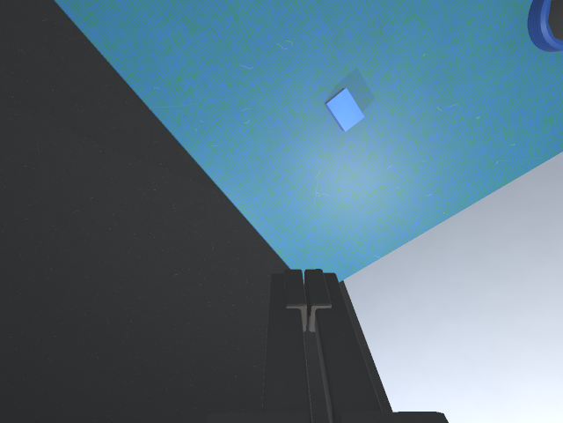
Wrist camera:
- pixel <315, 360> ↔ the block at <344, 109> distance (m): 1.521
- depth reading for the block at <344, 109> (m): 0.335
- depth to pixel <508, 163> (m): 0.389
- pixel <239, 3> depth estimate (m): 0.307
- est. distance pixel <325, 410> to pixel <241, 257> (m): 1.226
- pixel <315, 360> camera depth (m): 1.500
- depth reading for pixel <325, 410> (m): 1.677
